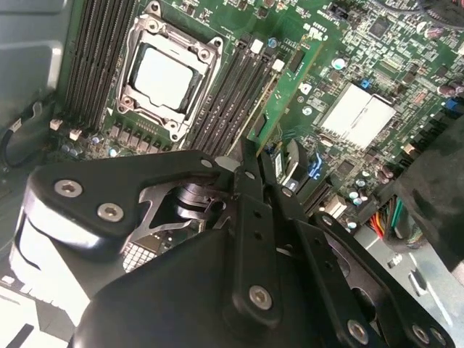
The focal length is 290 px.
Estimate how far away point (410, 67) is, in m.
0.220
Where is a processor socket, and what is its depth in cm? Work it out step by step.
Position in the image: (170, 68)
Edge pixels: (126, 50), (207, 93)
Size in pixels = √((207 - 126)² + (93 - 50)²) = 92 px
True size ≈ 7.7 cm
Depth = focal length × true size / size in pixels = 290 × 7.7 / 92 = 24.3 cm
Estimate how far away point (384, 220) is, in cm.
25.1
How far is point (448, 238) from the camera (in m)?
0.174
